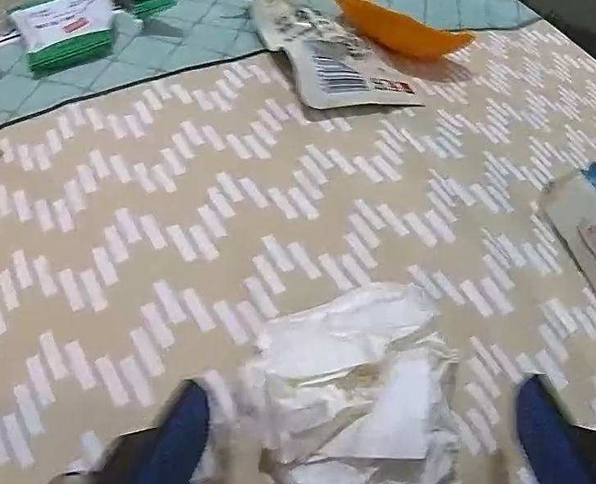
more distant of point (x=262, y=286) / the green-white wrapper at (x=66, y=28): the green-white wrapper at (x=66, y=28)
estimated depth of the orange peel at (x=393, y=24): 25.5 cm
the crumpled white tissue at (x=359, y=439)–the torn barcode wrapper at (x=327, y=53) distance: 18.1 cm
depth at the torn barcode wrapper at (x=327, y=53): 23.0 cm
